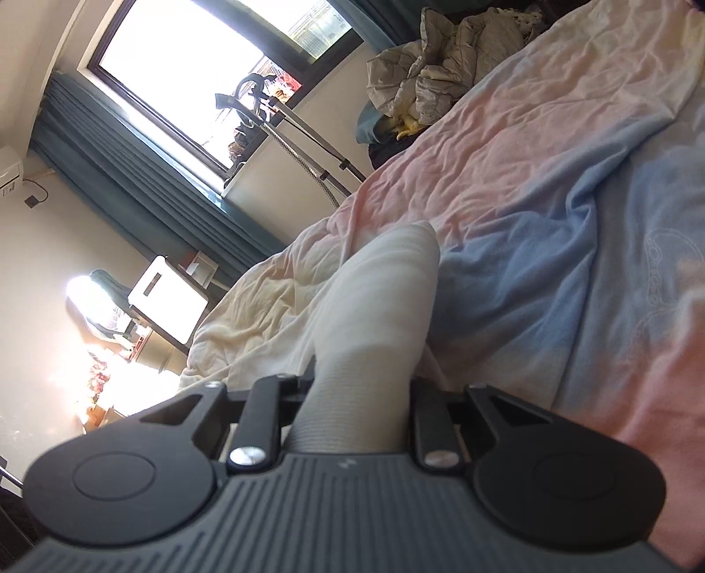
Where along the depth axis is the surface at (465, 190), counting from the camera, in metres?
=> 0.34
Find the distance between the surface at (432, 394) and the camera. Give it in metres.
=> 0.08
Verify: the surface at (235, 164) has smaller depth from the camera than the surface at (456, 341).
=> No
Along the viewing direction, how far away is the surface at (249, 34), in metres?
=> 1.30
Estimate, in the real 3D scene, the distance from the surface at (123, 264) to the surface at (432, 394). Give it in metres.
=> 2.18
